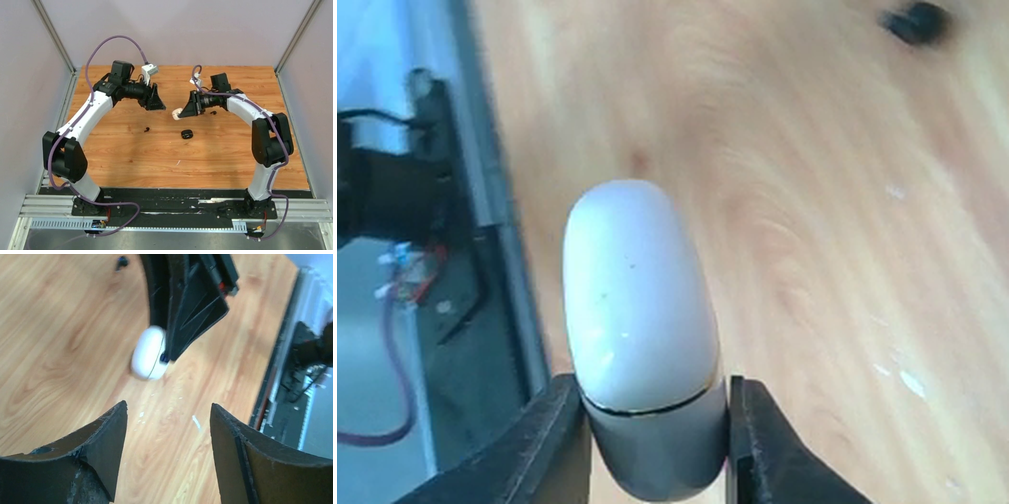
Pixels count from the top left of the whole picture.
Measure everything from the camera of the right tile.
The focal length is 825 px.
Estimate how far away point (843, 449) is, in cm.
30.8
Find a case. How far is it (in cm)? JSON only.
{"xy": [640, 305], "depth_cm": 11.9}
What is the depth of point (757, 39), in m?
0.367
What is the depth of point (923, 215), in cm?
29.1
